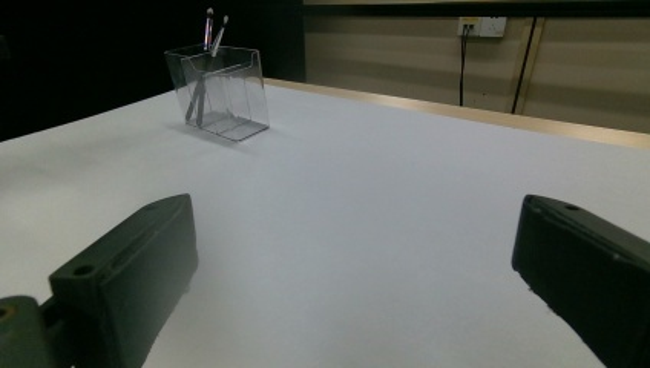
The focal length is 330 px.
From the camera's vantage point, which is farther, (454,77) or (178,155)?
(454,77)

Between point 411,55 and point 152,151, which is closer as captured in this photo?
point 152,151

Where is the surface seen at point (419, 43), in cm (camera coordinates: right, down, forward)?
(42.2, -62.2, 147.6)

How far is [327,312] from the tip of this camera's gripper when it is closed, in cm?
11.5

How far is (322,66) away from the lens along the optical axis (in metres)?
1.795

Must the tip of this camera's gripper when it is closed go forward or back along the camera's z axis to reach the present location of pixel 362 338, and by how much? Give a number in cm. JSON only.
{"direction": "forward", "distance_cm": 7.3}

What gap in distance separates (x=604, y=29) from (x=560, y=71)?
0.171 metres

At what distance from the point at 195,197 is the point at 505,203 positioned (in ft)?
0.917

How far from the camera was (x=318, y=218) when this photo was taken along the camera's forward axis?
0.280 metres

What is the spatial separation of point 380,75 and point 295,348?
1.616 metres

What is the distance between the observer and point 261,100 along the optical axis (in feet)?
1.396

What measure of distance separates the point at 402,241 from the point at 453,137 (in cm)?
19.5

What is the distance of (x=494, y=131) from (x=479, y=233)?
0.200 meters

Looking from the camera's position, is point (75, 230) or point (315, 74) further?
point (315, 74)

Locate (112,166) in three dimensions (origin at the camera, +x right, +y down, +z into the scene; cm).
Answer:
(-24.8, -2.0, 38.7)

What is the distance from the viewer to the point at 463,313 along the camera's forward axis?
0.634 ft

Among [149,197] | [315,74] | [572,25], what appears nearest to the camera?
[149,197]

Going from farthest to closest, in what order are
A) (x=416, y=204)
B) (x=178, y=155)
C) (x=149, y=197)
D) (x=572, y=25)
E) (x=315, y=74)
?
(x=315, y=74), (x=572, y=25), (x=178, y=155), (x=149, y=197), (x=416, y=204)

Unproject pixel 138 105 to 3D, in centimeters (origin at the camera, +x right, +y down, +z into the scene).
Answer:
(-32.8, -13.8, 58.5)

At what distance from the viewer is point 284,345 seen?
0.185 metres

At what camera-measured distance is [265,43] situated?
4.328 feet

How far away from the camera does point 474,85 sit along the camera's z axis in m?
1.438

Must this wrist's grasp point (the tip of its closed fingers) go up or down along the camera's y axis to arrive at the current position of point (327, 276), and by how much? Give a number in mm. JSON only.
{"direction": "down", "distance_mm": 57}

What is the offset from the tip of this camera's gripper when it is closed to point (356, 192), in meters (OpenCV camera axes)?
(0.021, 0.002, 0.196)

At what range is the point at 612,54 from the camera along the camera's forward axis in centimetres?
116.4

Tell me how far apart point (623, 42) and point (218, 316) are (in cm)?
154.1

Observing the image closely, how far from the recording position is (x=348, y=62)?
170.2 centimetres
